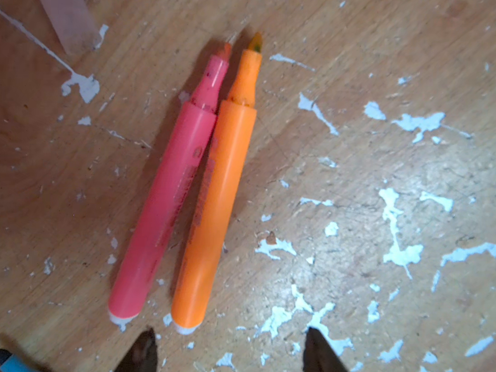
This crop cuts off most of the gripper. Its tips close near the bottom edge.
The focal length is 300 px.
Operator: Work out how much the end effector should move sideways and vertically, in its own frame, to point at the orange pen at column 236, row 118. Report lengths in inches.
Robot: Right 0.2 inches, then up 2.1 inches.
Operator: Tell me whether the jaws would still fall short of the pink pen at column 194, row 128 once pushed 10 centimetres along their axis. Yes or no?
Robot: No.
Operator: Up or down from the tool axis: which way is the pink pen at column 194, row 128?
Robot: Up.
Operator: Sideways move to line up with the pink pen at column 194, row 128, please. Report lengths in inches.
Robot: Left 0.4 inches.
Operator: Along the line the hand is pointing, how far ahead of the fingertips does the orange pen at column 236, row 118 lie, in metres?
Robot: About 0.054 metres.
